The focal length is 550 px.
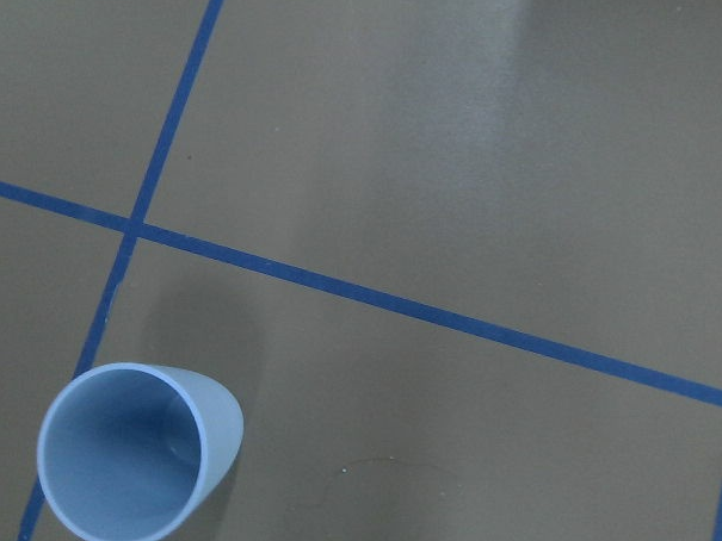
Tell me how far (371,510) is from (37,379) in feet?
0.76

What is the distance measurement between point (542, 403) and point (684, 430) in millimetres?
86

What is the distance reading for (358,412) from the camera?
13.58 inches

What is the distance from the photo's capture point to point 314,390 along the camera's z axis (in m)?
0.35

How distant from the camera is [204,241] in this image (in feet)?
1.20

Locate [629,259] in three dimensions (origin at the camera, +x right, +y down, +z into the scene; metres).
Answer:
(0.170, -0.007, 0.349)

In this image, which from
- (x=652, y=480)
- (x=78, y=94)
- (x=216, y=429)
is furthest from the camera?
(x=78, y=94)

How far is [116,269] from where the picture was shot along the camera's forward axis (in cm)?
36.6

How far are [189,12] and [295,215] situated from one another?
0.550ft

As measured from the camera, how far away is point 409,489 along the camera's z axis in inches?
13.26

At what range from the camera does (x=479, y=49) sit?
37.4cm

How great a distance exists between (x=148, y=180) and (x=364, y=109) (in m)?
0.15

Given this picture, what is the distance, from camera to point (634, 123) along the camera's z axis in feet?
1.18

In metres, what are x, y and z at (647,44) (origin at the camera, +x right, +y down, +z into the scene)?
(0.192, -0.152, 0.368)

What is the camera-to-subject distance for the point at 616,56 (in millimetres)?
368

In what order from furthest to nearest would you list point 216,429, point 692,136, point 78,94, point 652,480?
1. point 78,94
2. point 692,136
3. point 652,480
4. point 216,429

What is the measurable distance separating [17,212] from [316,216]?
0.21m

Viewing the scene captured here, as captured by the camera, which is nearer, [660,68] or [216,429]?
[216,429]

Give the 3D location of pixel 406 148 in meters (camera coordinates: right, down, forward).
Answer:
(0.030, -0.081, 0.367)

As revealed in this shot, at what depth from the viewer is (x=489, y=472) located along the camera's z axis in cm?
33.6

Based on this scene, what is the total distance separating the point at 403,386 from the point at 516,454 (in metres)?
0.08

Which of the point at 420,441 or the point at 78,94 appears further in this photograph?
the point at 78,94

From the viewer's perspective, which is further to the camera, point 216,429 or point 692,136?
point 692,136
